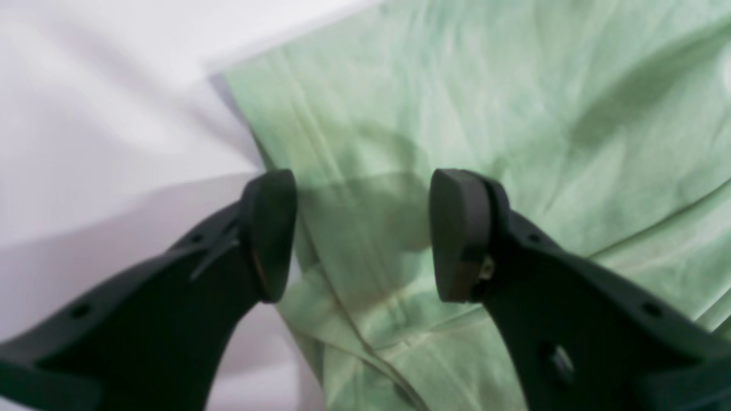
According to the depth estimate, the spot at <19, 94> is 4.3 inches from the camera.
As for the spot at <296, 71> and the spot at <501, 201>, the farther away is the spot at <296, 71>.
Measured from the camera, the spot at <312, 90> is 4.4 inches away.
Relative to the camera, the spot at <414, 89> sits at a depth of 4.6 inches.
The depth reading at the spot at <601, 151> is 5.0 inches.
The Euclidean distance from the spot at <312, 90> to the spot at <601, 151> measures 4.7 inches.
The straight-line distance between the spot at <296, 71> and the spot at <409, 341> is 4.6 inches.
